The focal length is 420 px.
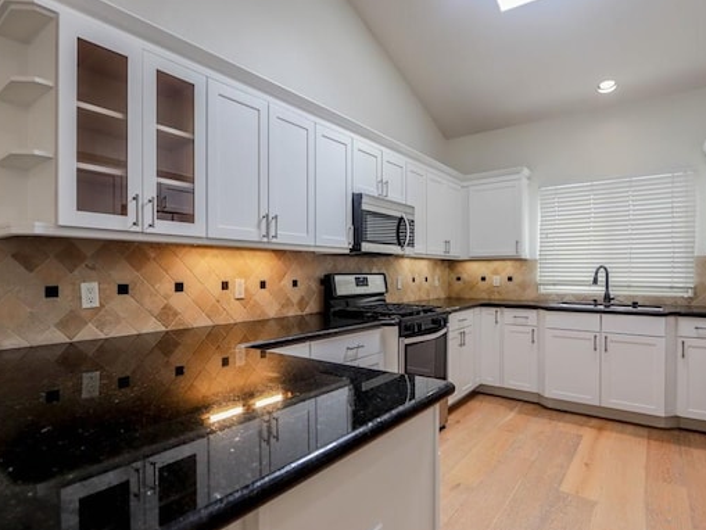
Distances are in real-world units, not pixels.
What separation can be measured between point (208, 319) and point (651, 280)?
3.81 meters

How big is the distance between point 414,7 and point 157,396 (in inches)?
142

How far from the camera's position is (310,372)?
1284mm

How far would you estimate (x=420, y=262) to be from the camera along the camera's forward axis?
14.7ft

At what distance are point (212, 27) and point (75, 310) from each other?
1.77 metres

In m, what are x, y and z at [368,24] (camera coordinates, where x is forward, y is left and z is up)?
(3.75, -0.13, 2.13)

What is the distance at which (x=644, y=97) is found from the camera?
3907 mm

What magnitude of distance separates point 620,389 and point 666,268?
47.5 inches

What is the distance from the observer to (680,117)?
378 centimetres

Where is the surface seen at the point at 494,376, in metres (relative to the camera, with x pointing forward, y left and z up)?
(4.06, -1.35, -1.07)

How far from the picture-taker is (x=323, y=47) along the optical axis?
3.30 metres

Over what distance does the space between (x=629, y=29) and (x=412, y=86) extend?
183cm

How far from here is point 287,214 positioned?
8.19 ft

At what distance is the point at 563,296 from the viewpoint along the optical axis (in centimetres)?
428

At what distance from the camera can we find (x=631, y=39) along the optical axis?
11.0 feet

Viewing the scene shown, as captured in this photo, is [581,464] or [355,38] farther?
[355,38]

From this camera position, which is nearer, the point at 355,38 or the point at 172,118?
the point at 172,118

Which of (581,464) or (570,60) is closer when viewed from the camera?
(581,464)

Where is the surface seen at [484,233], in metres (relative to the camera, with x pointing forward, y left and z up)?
(4.48, -1.38, 0.33)

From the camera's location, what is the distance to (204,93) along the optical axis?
6.68ft

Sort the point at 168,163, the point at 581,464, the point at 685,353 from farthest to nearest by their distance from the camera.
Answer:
the point at 685,353
the point at 581,464
the point at 168,163

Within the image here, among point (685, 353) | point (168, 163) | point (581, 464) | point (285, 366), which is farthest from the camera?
point (685, 353)

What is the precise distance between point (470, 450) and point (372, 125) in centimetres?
275
